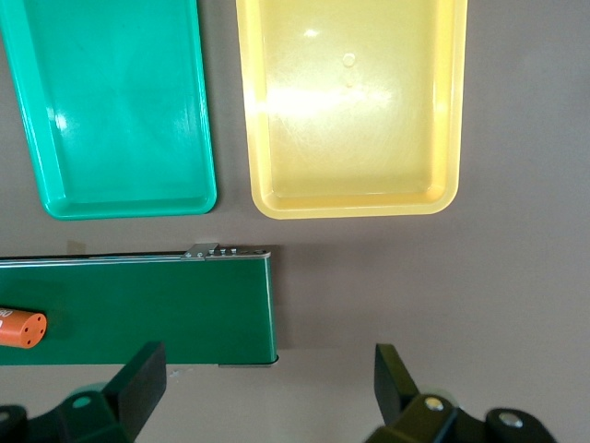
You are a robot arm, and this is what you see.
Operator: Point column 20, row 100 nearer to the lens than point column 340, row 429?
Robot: yep
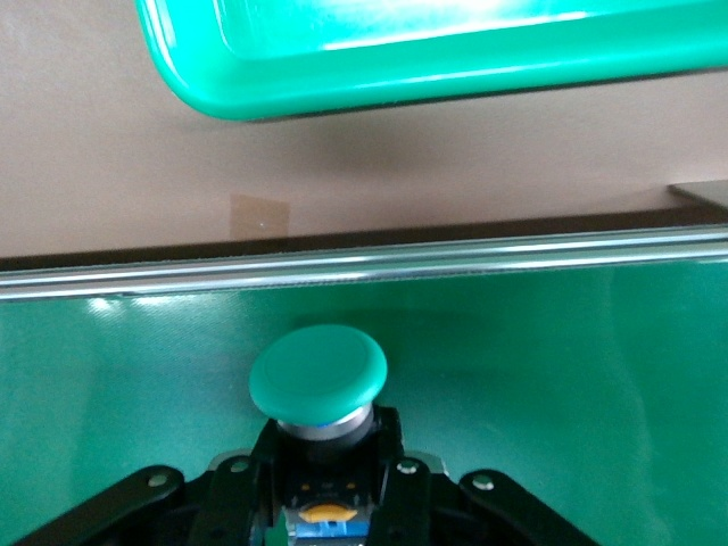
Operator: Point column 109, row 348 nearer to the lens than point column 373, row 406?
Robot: nope
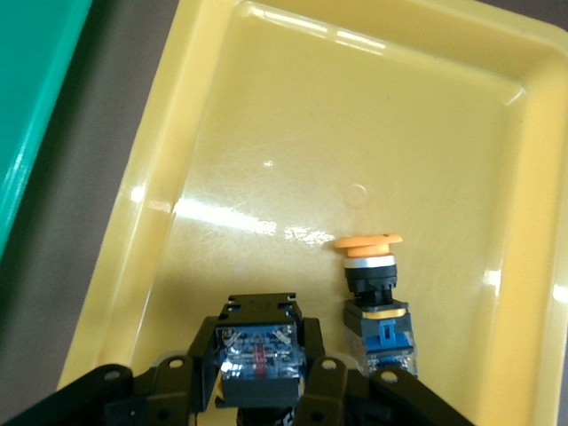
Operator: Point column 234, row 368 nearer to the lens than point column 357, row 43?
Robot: yep
